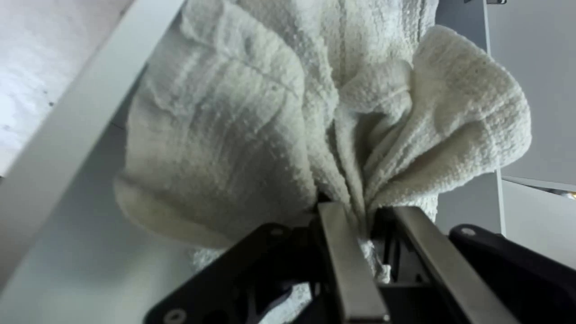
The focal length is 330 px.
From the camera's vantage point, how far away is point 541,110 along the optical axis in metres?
0.274

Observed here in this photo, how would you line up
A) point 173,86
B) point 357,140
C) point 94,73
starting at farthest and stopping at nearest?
1. point 357,140
2. point 173,86
3. point 94,73

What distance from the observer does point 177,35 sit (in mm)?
95

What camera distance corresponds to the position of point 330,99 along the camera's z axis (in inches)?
4.49

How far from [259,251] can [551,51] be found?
33.4cm

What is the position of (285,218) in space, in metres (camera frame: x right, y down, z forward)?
(-0.001, 0.021, 0.125)

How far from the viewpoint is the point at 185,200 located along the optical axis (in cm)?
12.0

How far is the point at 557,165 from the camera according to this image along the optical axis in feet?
0.827

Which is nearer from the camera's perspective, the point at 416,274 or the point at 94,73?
the point at 94,73

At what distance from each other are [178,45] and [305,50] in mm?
39

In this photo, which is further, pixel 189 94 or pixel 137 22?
pixel 189 94

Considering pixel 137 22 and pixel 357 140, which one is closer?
pixel 137 22

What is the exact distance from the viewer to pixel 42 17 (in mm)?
98

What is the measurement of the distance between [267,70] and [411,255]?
7.8 cm

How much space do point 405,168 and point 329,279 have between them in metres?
0.053

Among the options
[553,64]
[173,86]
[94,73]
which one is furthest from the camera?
[553,64]

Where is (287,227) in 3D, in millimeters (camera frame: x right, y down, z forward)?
(-1, 23, 121)

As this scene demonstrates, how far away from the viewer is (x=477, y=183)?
0.246m

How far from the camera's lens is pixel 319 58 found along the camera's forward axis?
0.353 feet

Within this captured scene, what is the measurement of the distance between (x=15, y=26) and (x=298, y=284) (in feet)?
0.416

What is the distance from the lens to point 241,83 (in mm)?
101

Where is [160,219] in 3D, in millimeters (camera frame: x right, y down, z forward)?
(-47, 20, 121)

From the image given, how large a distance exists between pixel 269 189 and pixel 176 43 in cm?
5.6
